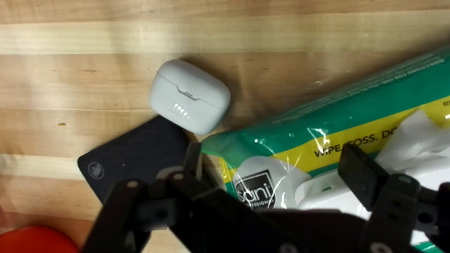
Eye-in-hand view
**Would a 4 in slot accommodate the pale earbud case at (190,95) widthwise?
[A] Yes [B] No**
A

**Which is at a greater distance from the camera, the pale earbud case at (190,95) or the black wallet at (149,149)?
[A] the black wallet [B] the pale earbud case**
A

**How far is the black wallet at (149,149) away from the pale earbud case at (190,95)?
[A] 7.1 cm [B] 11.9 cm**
A

